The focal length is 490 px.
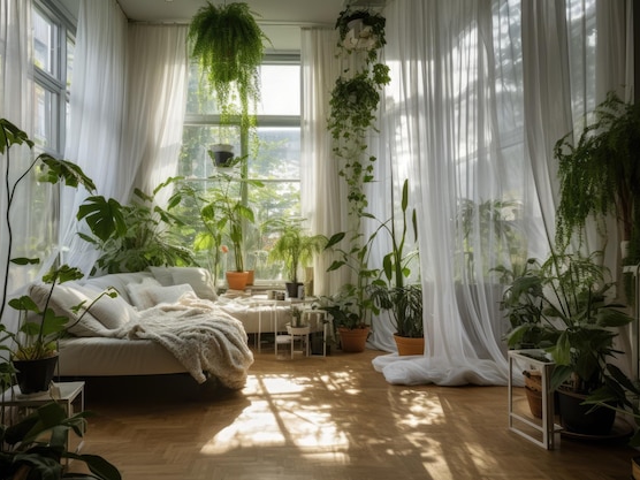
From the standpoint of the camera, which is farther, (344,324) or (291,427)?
(344,324)

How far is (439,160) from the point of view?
404 centimetres

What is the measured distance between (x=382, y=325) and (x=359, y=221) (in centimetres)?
118

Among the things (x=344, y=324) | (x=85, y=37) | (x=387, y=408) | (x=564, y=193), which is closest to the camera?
(x=564, y=193)

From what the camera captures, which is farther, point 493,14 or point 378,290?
point 378,290

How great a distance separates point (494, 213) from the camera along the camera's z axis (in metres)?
3.63

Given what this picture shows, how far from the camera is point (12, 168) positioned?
2.68 metres

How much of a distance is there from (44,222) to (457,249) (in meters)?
3.01

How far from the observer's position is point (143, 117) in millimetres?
5550

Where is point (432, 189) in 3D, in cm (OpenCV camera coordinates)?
(92, -41, 406)

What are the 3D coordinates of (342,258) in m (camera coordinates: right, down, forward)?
(0.25, 0.21, 5.65)

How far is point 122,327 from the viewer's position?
11.0 feet

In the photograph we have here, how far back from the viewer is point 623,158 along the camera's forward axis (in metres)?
2.42

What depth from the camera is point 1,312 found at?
2.30 m

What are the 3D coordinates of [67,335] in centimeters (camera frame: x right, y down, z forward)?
(-168, 64, 323)

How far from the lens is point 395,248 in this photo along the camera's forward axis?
4.60 m

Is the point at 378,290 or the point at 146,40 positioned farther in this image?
the point at 146,40

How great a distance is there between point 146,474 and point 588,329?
2146mm

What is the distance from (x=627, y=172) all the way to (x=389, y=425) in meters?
1.82

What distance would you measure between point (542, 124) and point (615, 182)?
682 mm

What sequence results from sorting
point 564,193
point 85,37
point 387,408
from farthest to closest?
point 85,37 > point 387,408 > point 564,193

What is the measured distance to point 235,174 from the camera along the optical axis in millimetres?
5911

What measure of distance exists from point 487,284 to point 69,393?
111 inches
